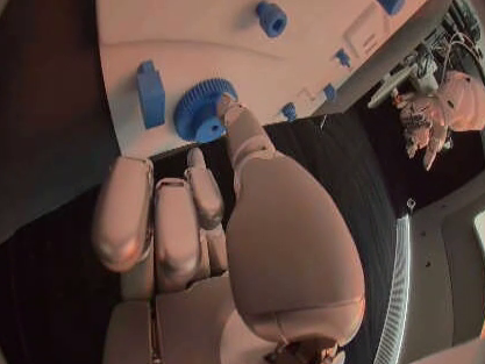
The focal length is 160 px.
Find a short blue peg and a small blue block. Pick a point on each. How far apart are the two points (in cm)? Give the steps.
Short blue peg: at (272, 18), depth: about 6.0 cm
Small blue block: at (151, 94), depth: about 6.7 cm
Difference across the image: about 6.7 cm
Depth difference = 6.7 - 6.0 = 0.7 cm
Total distance = sqrt(difference across the image^2 + depth difference^2) = sqrt(6.7^2 + 0.7^2) = 6.7 cm
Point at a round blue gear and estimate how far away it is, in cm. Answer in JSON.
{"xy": [202, 108], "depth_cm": 12.0}
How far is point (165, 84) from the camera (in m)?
0.093
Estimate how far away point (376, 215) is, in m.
1.247
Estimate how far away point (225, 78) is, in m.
0.120
